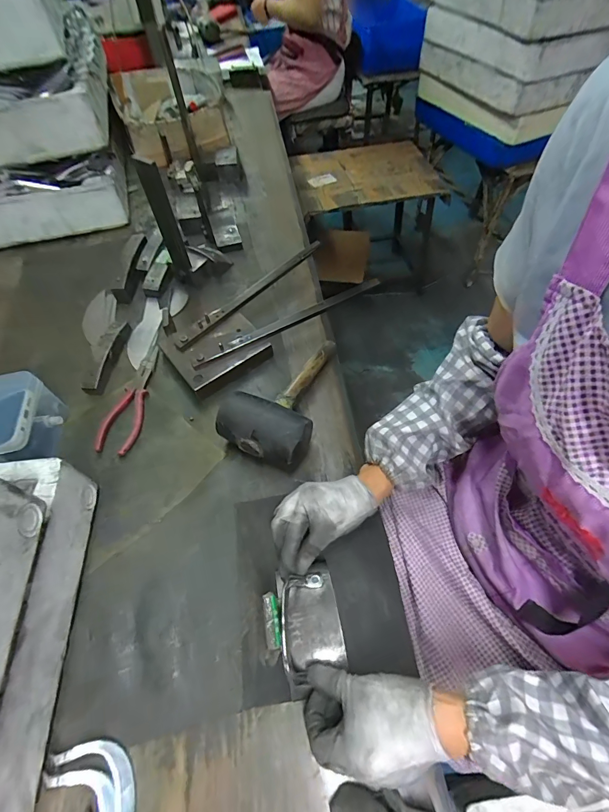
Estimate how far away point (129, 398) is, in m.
0.550
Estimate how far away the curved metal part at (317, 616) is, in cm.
37.7
